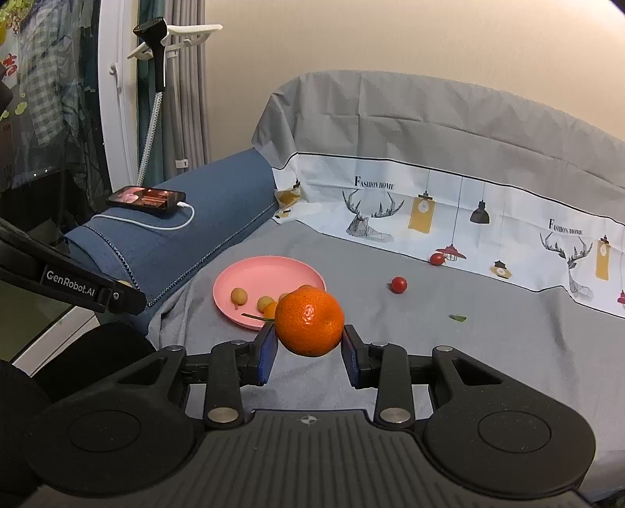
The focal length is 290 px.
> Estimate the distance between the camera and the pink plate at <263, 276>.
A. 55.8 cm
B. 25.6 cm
A
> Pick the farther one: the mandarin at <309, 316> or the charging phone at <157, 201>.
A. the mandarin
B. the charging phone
B
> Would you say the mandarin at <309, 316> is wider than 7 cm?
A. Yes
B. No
B
